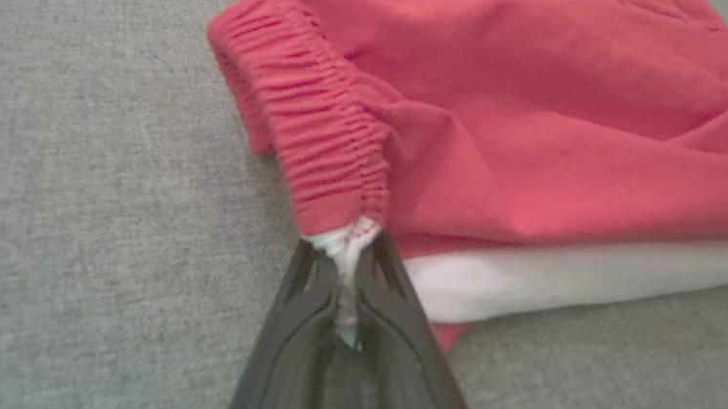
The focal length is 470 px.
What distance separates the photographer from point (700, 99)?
0.421 ft

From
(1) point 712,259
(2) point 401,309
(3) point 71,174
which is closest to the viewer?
(2) point 401,309

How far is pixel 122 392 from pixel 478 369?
0.227 feet

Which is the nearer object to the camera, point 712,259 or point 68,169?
point 68,169

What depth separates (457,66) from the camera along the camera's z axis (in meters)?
0.113

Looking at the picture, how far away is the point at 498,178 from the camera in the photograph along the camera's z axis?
0.375 feet

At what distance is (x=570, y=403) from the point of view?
0.103m

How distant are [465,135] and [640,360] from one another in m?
0.068

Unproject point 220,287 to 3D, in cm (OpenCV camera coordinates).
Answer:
(-2.9, 1.7, 9.6)

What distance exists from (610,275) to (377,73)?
0.243 feet

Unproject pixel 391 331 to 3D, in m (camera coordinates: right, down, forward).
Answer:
(0.004, 0.020, 0.074)

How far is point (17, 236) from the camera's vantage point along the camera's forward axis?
0.090 metres

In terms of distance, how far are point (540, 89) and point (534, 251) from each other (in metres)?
0.041

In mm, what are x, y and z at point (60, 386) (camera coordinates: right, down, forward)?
(-51, 31, 78)

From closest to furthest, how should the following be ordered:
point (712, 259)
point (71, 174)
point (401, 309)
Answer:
point (401, 309)
point (71, 174)
point (712, 259)

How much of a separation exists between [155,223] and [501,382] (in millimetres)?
81

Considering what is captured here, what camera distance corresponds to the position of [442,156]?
10.6cm

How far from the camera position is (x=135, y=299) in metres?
0.090

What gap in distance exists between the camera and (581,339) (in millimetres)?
113

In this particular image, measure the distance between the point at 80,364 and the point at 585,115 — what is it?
0.128 meters

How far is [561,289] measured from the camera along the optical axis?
0.113m

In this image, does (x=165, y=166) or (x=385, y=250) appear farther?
(x=165, y=166)

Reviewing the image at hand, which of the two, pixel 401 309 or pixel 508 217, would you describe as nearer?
pixel 401 309
